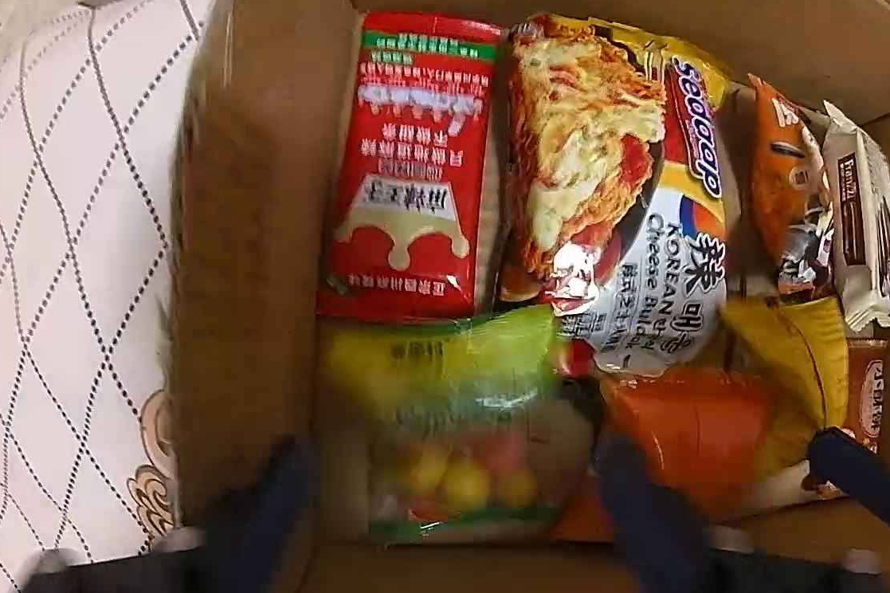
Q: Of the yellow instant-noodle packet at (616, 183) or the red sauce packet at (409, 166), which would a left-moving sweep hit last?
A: The red sauce packet.
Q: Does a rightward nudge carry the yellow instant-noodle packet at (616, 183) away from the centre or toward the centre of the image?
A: Away from the centre.
